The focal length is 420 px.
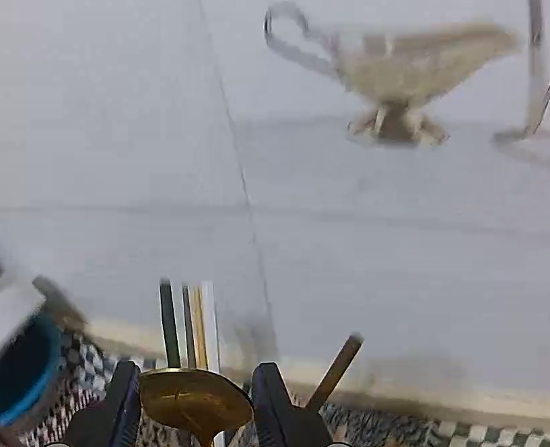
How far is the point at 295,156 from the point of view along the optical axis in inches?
9.72

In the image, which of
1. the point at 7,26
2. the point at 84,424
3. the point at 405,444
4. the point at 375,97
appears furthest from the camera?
the point at 405,444

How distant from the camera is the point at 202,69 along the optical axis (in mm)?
231

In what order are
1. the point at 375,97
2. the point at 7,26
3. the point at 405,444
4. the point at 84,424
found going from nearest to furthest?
the point at 84,424
the point at 375,97
the point at 7,26
the point at 405,444

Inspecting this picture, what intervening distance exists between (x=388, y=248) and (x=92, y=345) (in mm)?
339

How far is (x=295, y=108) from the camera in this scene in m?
0.229

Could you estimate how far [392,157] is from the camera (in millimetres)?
227

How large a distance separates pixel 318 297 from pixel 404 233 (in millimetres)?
87

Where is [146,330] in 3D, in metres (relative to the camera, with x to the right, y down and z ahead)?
(-0.132, 0.111, 0.404)

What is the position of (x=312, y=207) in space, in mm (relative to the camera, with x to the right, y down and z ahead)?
(24, -10, 263)

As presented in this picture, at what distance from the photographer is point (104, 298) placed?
0.399m

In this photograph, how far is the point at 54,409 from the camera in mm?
376

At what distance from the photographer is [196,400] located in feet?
0.358

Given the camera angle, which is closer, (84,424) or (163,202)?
(84,424)

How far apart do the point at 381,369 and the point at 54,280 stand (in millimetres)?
355

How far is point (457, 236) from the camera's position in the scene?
0.785ft

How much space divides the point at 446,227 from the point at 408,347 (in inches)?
4.35

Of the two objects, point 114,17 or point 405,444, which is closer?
point 114,17

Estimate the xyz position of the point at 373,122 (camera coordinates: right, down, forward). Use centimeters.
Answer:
(5.5, -5.6, 22.0)

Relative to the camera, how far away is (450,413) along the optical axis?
0.992 ft

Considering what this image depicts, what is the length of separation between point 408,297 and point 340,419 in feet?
0.434

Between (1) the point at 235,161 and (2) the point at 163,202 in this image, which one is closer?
(1) the point at 235,161

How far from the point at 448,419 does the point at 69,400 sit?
39.0 centimetres
